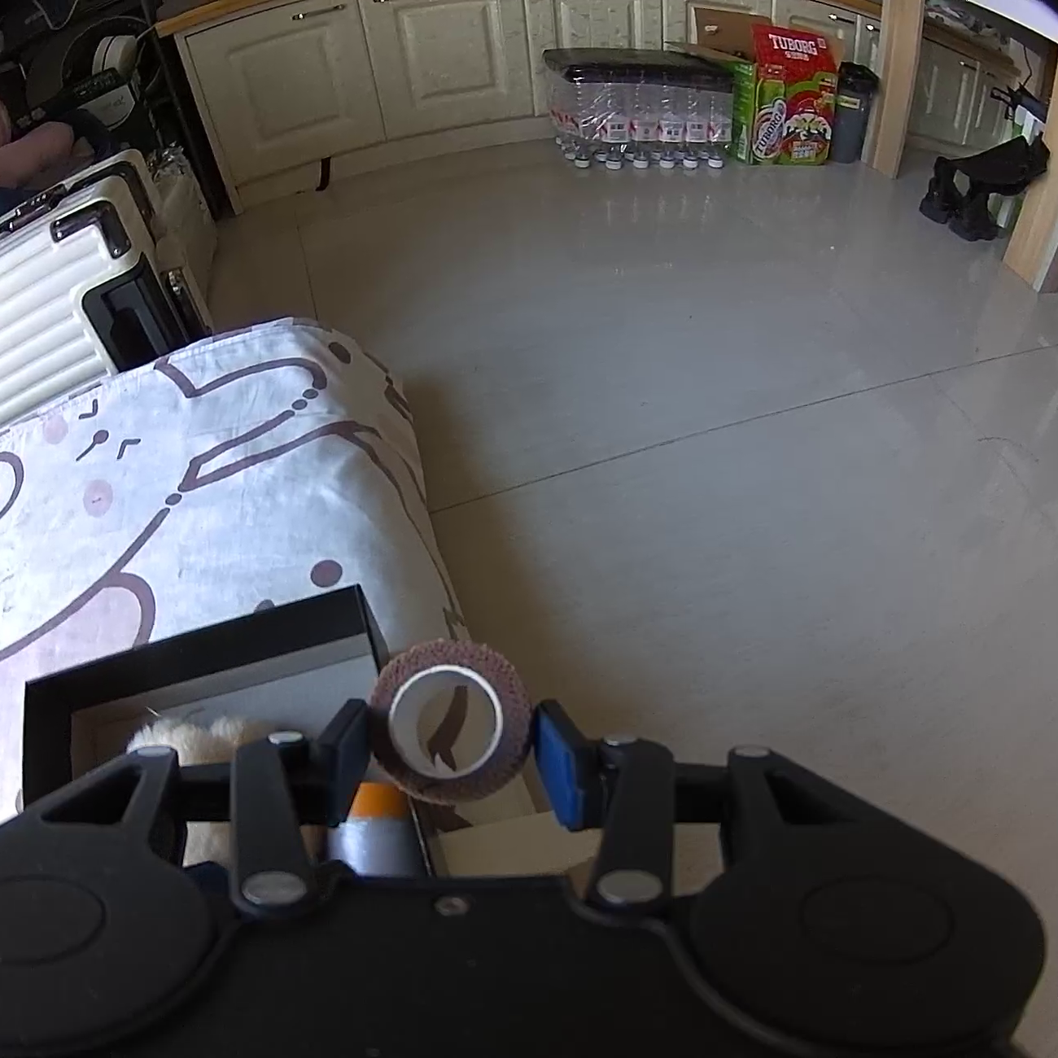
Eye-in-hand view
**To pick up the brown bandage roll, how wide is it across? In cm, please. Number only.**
3

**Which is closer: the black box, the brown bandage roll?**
brown bandage roll

